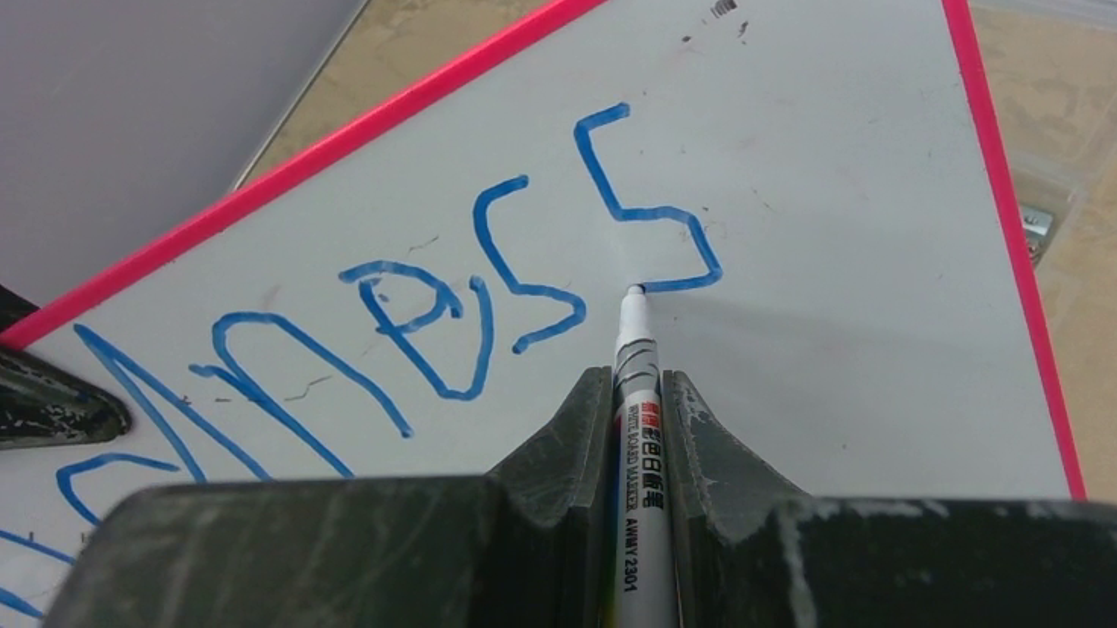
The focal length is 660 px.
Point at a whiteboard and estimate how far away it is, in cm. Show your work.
Location: (715, 138)
Endpoints: (61, 300), (1010, 185)
Span in the image = √((1010 - 61)² + (300 - 185)²) = 956 px
True span ≈ 24.7 cm
Depth = focal length · true span / span in the image = 660 · 24.7 / 956 = 17.1 cm
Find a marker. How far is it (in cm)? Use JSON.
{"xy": [639, 389], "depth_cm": 12.5}
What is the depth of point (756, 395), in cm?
20.1
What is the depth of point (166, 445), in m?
0.19
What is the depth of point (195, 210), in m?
0.62
